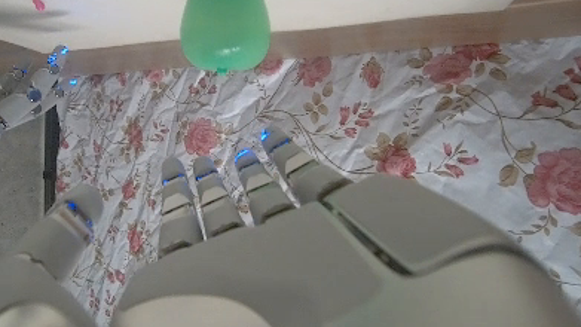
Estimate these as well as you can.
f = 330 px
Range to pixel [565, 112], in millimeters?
535 millimeters.

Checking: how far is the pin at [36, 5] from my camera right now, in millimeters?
279 millimeters.

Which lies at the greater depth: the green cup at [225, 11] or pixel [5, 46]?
Pixel [5, 46].

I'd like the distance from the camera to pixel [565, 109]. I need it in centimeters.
53.6 centimeters.

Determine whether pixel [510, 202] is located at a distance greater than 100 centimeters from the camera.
No.

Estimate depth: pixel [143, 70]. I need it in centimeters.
73.5 centimeters.

